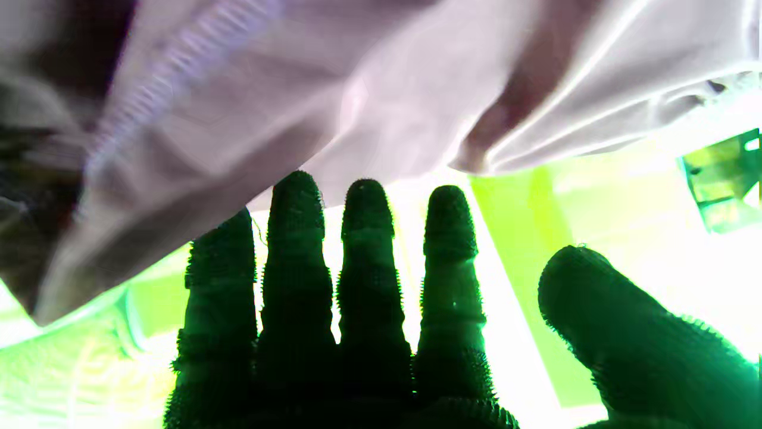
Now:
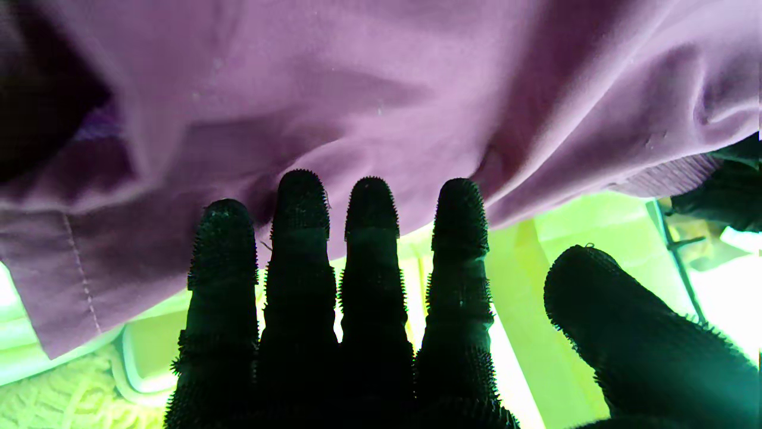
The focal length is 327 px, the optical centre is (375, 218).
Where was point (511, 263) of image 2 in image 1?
[522, 219]
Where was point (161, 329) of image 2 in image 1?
[163, 291]
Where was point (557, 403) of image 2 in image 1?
[566, 365]
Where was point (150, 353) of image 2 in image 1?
[154, 314]
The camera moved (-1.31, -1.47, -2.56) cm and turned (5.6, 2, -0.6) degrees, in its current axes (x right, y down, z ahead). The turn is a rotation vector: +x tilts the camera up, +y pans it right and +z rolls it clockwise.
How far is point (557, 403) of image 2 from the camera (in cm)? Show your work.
Same point in image 1: (566, 365)
Lens distortion: small
With the camera's turn undone = (566, 365) rotated by (-5.6, -2, 0.6) degrees = (558, 404)
Disparity in x = 558 − 557 = 1 px, too small to triangulate
Depth ≈ 34.8 cm
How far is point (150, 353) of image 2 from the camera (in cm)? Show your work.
Same point in image 1: (154, 314)
Lens distortion: small
With the camera's turn undone = (154, 314) rotated by (-5.6, -2, 0.6) degrees = (128, 350)
Disparity in x = 128 − 150 = -22 px
Pixels from centre = 128 − 375 = -247 px
Depth = (focal length × move right − pixels from centre × move ahead) / disparity = (327 × (-1.31) − (-247) × (-2.56)) / (-22) = (-428.37 − 632.32) / (-22) = -1060.69 / (-22) = 48.2 cm
